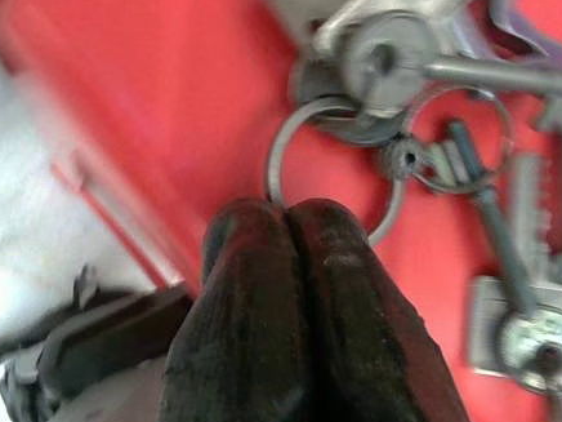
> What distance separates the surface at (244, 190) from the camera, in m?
Approx. 0.112 metres.
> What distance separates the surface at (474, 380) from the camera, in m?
Approx. 0.129 metres.
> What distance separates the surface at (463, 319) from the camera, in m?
Approx. 0.128 metres.
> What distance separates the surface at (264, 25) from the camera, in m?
Approx. 0.108 metres.
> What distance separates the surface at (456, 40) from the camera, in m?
Approx. 0.110 metres.
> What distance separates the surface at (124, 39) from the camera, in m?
Approx. 0.100 metres.
